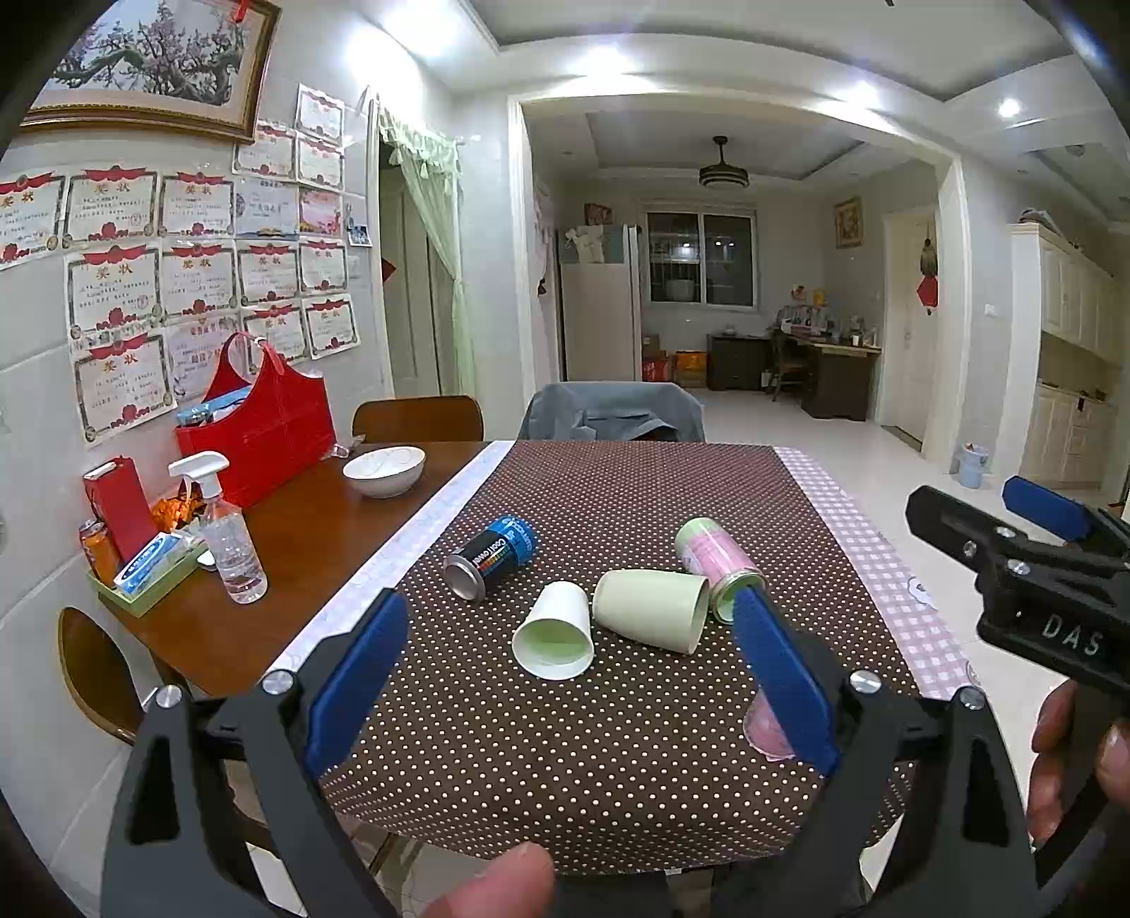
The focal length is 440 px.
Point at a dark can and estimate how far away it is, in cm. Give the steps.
Location: (503, 546)
Endpoints: (452, 589), (529, 524)
Size in the image = √((529 - 452)² + (589 - 524)²) = 101 px
Actual size ≈ 12.7 cm
Depth = focal length · actual size / size in the image = 440 · 12.7 / 101 = 55.3 cm
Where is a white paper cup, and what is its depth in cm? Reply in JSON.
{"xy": [551, 645], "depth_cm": 39.9}
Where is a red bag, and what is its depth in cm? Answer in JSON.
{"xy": [280, 431], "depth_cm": 86.0}
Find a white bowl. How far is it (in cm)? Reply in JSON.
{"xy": [378, 463], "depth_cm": 84.9}
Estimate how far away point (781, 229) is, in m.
4.26
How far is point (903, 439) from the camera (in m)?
3.10
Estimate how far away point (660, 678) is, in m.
0.38
